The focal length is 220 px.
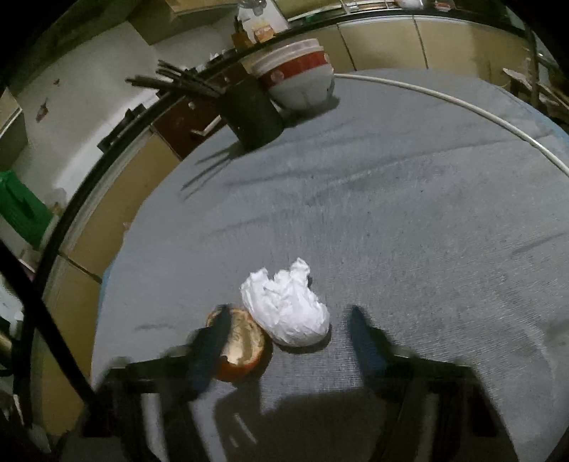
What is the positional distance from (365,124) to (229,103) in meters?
0.178

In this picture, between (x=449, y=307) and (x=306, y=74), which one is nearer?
(x=449, y=307)

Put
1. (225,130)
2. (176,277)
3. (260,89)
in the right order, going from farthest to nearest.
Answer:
(225,130), (260,89), (176,277)

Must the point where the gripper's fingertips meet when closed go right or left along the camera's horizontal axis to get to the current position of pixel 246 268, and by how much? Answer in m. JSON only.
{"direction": "left", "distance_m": 0.035}

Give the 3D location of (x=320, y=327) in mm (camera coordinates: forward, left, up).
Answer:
(99, -15, -37)

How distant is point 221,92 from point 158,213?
233 millimetres

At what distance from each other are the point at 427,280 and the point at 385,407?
0.251 feet

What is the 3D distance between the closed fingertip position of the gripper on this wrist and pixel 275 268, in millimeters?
42

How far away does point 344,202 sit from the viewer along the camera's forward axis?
0.168 metres

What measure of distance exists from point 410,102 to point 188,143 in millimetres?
630

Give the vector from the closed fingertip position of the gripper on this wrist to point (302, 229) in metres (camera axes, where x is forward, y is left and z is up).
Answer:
(0.043, -0.010, 0.053)

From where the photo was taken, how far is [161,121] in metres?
0.488

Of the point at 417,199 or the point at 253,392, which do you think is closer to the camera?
the point at 253,392

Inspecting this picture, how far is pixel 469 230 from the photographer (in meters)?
0.109

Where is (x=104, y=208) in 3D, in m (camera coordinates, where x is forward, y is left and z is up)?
(0.391, 0.455, 0.103)

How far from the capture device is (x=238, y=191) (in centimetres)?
24.6

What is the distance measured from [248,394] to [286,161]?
0.750 feet

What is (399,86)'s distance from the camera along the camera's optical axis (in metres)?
0.247

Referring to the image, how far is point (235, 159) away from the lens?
0.300 m

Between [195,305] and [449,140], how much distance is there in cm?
29.2

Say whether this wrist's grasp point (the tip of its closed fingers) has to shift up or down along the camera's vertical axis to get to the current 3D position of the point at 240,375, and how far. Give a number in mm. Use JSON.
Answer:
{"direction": "down", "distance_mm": 34}

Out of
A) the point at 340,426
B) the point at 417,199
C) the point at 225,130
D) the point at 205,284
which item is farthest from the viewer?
the point at 225,130

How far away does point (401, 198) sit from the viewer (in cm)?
14.7

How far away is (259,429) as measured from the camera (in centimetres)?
10.3

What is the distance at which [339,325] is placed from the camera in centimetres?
12.1

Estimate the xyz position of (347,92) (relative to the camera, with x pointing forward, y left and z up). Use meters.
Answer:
(0.292, -0.101, 0.270)

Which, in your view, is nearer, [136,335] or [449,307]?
[449,307]
